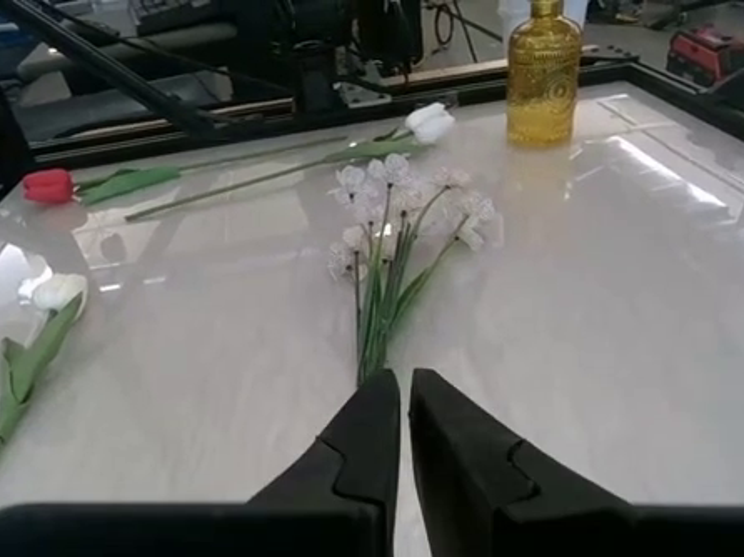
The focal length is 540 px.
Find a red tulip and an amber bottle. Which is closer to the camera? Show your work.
Red tulip: pixel (49, 185), depth ≈ 54.7 cm
Amber bottle: pixel (542, 50), depth ≈ 47.5 cm
Compare the depths: 47.5 < 54.7
Answer: amber bottle
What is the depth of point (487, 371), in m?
0.293
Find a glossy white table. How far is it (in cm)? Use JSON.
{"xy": [681, 316], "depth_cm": 30.7}
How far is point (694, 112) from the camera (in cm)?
53.6
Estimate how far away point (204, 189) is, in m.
0.550
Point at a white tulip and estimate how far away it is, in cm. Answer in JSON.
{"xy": [55, 294], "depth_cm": 36.7}
